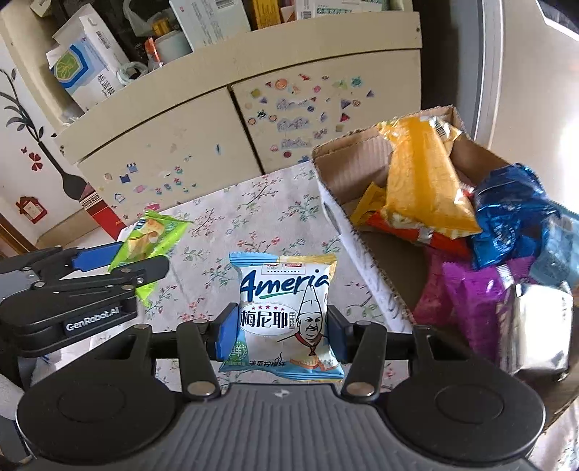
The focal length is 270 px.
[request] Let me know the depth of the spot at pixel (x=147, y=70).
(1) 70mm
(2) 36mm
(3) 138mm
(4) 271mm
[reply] (4)
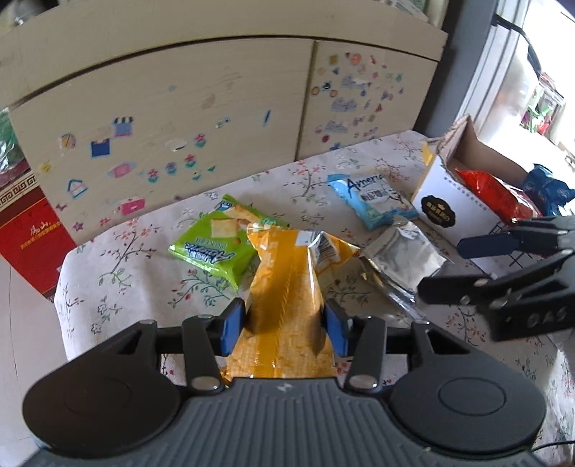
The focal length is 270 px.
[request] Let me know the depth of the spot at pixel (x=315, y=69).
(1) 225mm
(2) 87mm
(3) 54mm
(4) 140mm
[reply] (1)
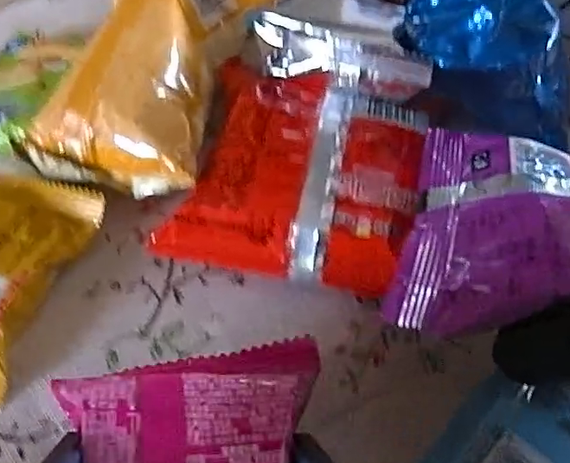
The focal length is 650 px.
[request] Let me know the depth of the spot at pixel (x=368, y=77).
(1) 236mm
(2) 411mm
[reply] (1)
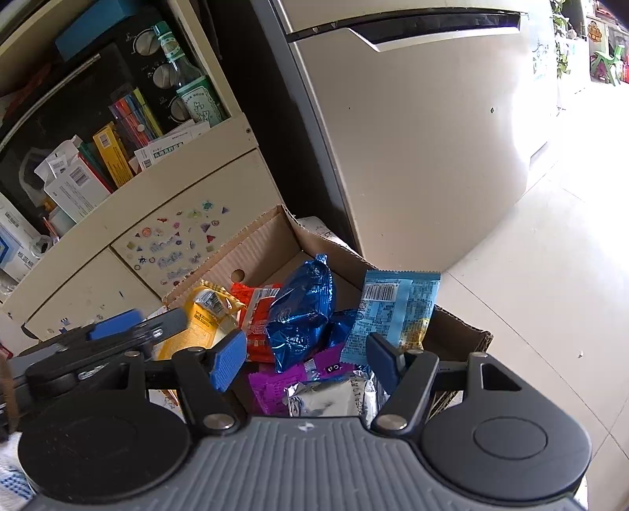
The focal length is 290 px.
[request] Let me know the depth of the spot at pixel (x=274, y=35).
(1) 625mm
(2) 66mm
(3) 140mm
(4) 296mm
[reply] (4)
